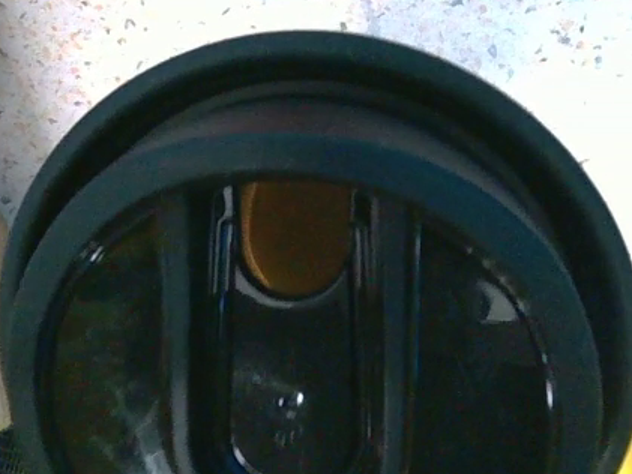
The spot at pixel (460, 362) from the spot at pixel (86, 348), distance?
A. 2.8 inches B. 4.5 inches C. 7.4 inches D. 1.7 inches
D
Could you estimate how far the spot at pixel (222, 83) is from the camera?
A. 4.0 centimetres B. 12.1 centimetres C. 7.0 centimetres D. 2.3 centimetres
C
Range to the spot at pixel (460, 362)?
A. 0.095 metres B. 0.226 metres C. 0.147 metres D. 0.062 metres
D
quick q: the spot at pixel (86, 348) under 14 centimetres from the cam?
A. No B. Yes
B
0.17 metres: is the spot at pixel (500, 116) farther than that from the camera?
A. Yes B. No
B
